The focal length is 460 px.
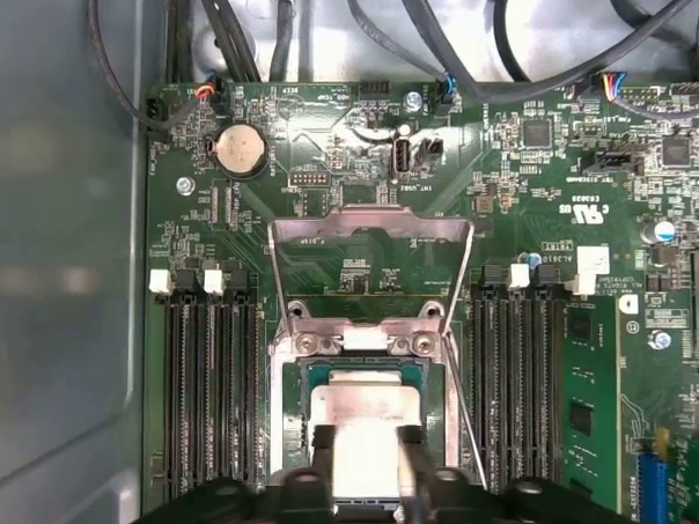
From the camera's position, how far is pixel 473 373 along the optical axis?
0.185 m

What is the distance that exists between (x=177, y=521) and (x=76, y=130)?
0.120m

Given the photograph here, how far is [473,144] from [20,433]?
183 mm

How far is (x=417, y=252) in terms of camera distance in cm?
18.9

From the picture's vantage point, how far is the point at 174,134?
0.191 m

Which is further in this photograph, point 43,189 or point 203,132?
point 203,132

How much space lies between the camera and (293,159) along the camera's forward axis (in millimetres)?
191

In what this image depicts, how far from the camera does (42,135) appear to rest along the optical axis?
127 millimetres

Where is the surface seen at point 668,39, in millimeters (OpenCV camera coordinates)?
(132, -92, 192)

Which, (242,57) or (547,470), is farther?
(242,57)

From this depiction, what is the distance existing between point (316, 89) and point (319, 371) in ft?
0.381

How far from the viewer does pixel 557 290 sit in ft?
0.595

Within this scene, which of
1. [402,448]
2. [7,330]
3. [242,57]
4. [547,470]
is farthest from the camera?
[242,57]

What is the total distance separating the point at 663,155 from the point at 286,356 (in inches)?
6.96

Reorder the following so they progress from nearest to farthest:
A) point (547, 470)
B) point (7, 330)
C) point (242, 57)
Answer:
point (7, 330), point (547, 470), point (242, 57)

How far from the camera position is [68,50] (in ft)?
0.459

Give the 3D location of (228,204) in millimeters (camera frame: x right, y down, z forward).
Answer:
(-50, -24, 190)

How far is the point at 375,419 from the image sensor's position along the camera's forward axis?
173 millimetres

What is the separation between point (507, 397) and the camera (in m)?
0.184

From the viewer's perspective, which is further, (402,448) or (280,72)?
(280,72)

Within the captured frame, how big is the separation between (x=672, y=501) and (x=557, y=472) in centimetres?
4.0

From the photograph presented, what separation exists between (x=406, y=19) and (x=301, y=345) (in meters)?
0.153

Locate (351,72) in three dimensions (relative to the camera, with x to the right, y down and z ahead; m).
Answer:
(0.001, -0.085, 0.207)
